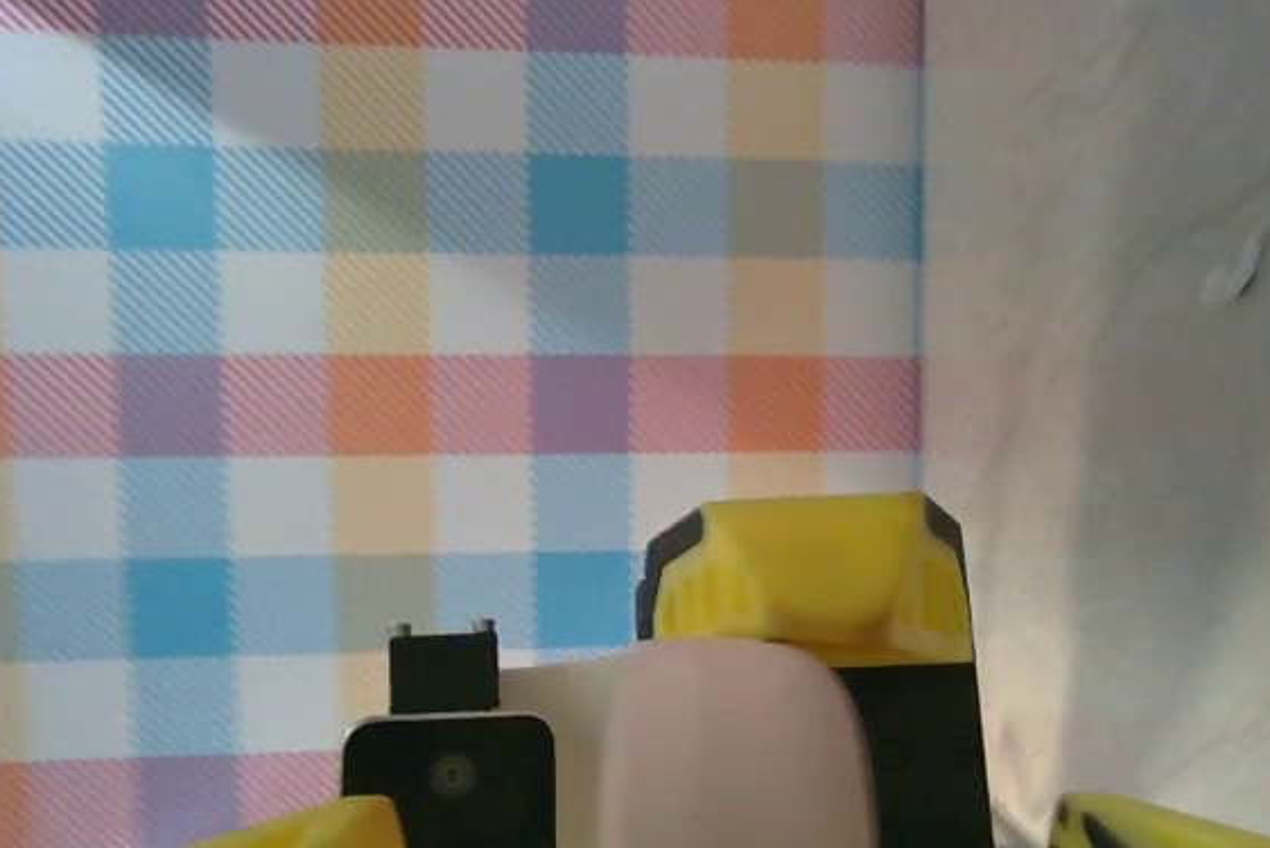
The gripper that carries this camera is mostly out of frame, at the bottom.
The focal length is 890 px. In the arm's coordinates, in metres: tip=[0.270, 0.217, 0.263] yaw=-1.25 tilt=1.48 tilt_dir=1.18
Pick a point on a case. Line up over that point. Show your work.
Case: pixel (731, 833)
Spot straight below the gripper: right of the picture
Gap right in the picture ≈ 0.013 m, ignoring height (the point only appears left of the landing spot because of the viewpoint)
Gap up in the picture ≈ 0.002 m
Picture right, in the arm's axes = (cos(yaw), sin(yaw)) = (cos(-1.25), sin(-1.25)) = (0.315, -0.949)
Picture up, in the arm's axes = (-sin(yaw), cos(yaw)) = (0.949, 0.315)
Move = gap right * picture right + gap up * picture up = 0.013 * (0.315, -0.949) + 0.002 * (0.949, 0.315) = (0.006, -0.012) m
Target = tip + move = (0.270, 0.217) + (0.006, -0.012) = (0.276, 0.205) m
Length of the move = sqrt(0.006^2 + (-0.012)^2) = 0.013 m
Already lined up (within 0.02 m)? 0.013 < 0.02, so yes
